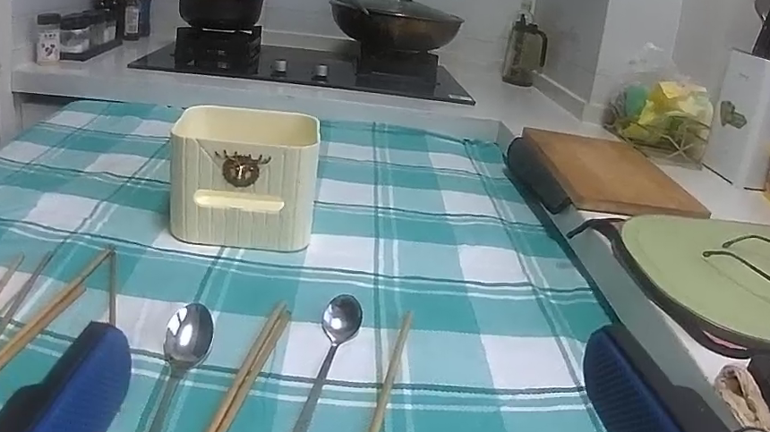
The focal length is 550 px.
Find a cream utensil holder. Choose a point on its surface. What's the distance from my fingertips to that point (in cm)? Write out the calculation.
Where the fingertips would meet: at (359, 314), depth ≈ 12.9 cm
Cream utensil holder: at (242, 167), depth ≈ 55.8 cm
Forward = object depth - fingertip depth = 55.8 - 12.9 = 42.9 cm
Right of the fingertips ≈ -11.7 cm
Down from the fingertips ≈ -3.1 cm
Total distance = sqrt(forward^2 + right^2 + down^2) = sqrt(42.9^2 + (-11.7)^2 + (-3.1)^2) = 44.6 cm
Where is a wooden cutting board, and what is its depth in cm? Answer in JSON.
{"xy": [605, 175], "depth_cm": 73.6}
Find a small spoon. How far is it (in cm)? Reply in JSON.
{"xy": [192, 325], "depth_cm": 42.4}
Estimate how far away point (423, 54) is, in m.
1.247
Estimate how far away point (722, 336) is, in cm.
38.7
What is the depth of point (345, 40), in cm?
154.9
